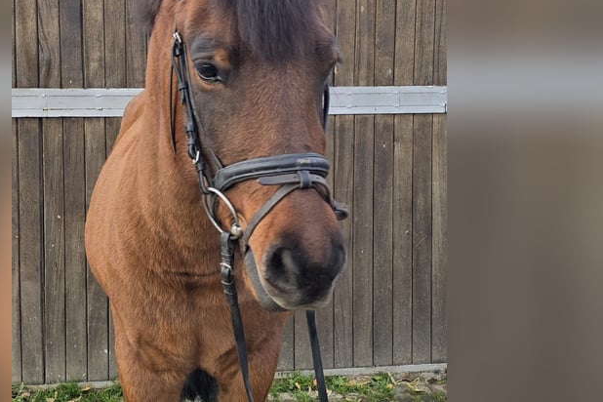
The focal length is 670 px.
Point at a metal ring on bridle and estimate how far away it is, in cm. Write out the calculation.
Location: (229, 205)
Edge pixels: (212, 186), (241, 235)
Size in the image = √((241 − 212)² + (235 − 186)²) = 57 px
True size ≈ 7.5 cm
Depth = focal length × true size / size in the image = 670 × 7.5 / 57 = 88.2 cm
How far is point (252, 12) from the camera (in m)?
0.87
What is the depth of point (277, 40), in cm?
87.1
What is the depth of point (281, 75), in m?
0.87
